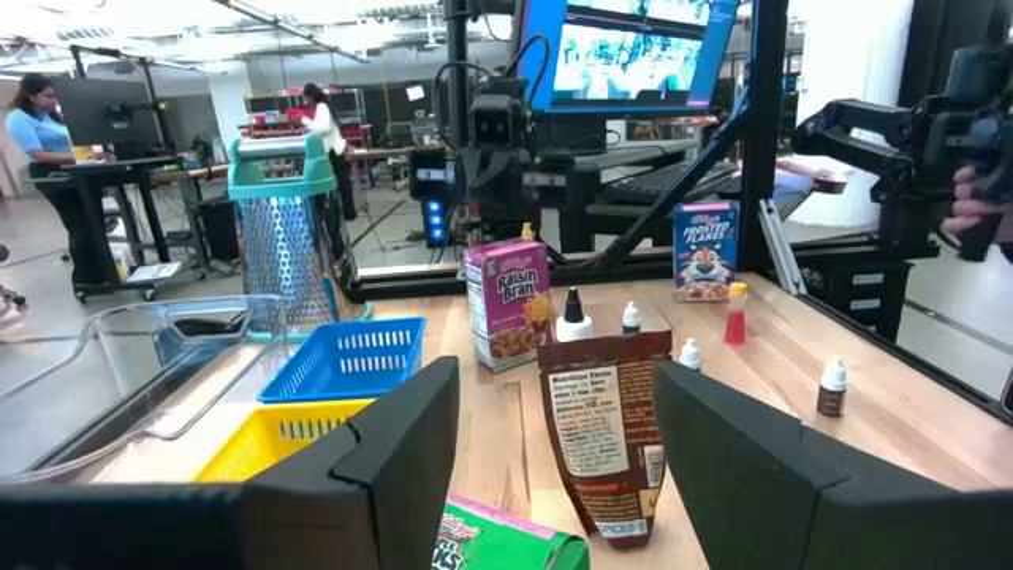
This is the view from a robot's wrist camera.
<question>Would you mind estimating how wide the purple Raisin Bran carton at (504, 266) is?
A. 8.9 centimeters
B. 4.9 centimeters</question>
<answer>A.</answer>
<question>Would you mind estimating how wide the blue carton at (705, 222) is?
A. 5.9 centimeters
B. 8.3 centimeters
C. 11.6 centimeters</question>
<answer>B.</answer>
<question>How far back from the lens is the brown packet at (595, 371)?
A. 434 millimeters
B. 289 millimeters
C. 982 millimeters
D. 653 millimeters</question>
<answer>B.</answer>
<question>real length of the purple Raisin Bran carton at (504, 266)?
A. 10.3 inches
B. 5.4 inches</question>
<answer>B.</answer>
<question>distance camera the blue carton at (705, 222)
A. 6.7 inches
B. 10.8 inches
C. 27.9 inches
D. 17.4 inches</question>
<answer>C.</answer>
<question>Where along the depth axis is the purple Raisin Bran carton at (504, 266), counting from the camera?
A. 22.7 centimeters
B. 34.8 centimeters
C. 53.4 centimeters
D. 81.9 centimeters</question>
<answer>C.</answer>
